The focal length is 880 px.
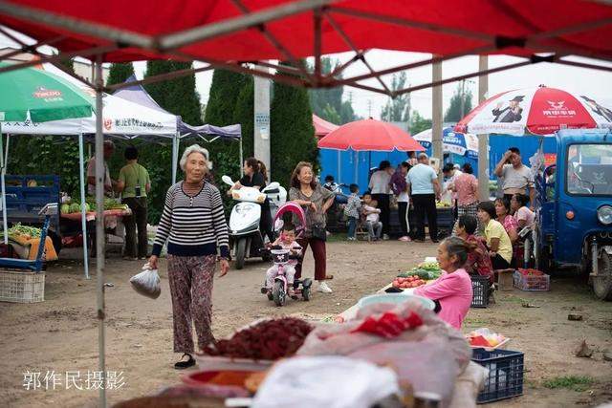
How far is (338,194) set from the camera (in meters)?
23.3

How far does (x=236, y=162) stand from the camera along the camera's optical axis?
23.7m

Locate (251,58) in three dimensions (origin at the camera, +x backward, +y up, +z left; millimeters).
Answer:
(-6406, 1054, 399)

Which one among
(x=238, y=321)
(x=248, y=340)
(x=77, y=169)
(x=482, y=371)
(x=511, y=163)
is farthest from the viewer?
(x=77, y=169)

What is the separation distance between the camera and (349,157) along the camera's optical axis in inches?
1364

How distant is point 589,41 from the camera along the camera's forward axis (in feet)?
18.6

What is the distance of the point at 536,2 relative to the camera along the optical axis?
16.8 ft

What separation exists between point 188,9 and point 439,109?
2097cm

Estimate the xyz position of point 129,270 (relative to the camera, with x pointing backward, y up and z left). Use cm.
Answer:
(-1517, -115, 303)

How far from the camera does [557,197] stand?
12.8 m

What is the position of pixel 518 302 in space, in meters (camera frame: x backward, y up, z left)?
(-12.20, -1.36, -2.94)

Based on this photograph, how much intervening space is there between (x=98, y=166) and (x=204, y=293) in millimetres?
2080

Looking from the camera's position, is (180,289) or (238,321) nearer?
(180,289)

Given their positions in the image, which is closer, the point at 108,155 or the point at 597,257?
the point at 597,257

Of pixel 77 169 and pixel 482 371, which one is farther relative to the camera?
pixel 77 169

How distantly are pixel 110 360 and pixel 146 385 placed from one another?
1.11 m

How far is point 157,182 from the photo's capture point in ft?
80.9

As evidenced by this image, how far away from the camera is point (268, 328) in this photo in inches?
195

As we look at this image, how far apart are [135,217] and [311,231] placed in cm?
544

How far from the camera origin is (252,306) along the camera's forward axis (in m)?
11.9

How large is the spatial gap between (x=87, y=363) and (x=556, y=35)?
214 inches

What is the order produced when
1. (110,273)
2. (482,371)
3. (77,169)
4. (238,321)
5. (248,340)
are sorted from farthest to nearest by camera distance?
(77,169) > (110,273) > (238,321) > (482,371) > (248,340)

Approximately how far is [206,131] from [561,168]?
23.6ft
